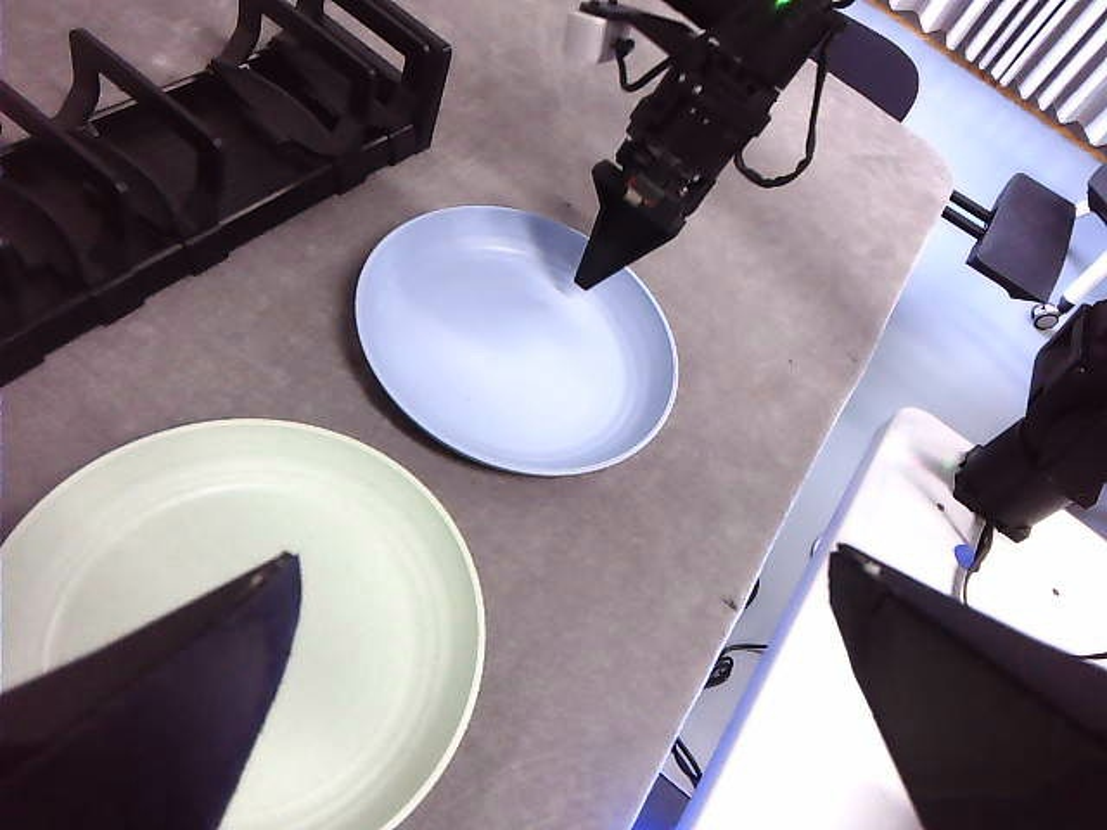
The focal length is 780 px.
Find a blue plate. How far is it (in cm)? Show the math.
Position in the image: (540, 376)
Endpoints: (383, 242), (647, 440)
Span in the image = √((647 − 383)² + (440 − 242)²) = 330 px
True span ≈ 20.0 cm
Distance = focal length × true span ÷ span in the image = 780 × 20.0 ÷ 330 = 47.3 cm
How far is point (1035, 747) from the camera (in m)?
0.081
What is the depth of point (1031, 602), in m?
0.514
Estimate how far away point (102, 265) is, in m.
0.394
